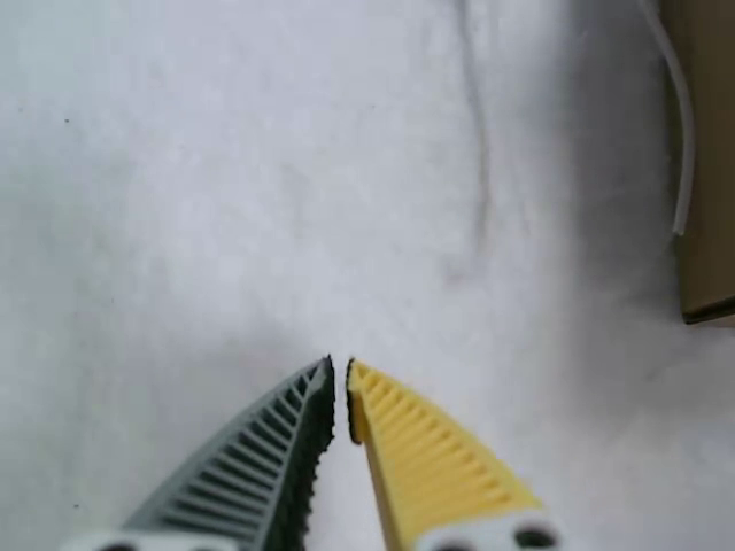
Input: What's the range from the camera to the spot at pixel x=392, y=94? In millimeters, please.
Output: Maybe 179 millimeters.
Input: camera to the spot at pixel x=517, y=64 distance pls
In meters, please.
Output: Roughly 0.179 meters.
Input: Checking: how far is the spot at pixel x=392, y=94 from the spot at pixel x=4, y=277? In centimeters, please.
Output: Approximately 14.3 centimeters.
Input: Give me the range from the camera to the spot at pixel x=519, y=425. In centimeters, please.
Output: The camera is 15.0 centimeters from the spot at pixel x=519, y=425.
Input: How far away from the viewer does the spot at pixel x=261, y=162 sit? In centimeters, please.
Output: 17.6 centimeters, roughly.
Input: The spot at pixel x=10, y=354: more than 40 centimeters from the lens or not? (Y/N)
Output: N
